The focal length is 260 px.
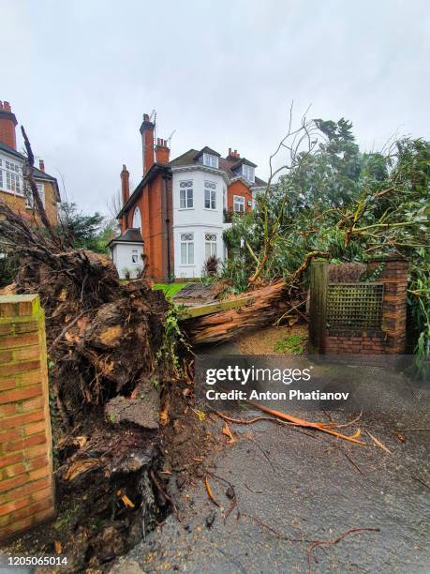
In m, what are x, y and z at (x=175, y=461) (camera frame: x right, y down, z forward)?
(-0.34, 1.53, 2.29)

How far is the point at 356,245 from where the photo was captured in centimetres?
527

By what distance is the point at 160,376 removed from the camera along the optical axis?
2963 mm

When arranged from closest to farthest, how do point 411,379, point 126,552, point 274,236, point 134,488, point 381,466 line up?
point 126,552, point 134,488, point 381,466, point 411,379, point 274,236

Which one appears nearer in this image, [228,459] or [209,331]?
[228,459]

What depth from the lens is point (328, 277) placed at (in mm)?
4234

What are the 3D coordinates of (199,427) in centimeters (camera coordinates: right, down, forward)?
(-17, 151, 283)

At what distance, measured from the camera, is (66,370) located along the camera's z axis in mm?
2646

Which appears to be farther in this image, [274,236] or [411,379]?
[274,236]

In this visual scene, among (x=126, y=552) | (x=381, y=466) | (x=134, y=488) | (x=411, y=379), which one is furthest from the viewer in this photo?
(x=411, y=379)

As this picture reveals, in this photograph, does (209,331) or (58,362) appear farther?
(209,331)

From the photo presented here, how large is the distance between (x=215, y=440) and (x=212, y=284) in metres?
4.55

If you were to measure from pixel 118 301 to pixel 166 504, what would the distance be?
1.94m

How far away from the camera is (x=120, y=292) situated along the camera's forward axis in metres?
3.36

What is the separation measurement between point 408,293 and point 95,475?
186 inches

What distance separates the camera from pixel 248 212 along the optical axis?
8297 millimetres

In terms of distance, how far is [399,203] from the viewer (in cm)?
577

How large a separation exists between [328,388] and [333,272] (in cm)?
186

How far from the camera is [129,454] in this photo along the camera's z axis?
1968 mm

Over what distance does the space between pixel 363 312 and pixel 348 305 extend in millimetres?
234

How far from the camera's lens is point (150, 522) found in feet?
5.75

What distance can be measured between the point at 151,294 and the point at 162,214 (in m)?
15.6

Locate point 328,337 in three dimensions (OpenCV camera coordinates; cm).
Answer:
(177, 78, 411)
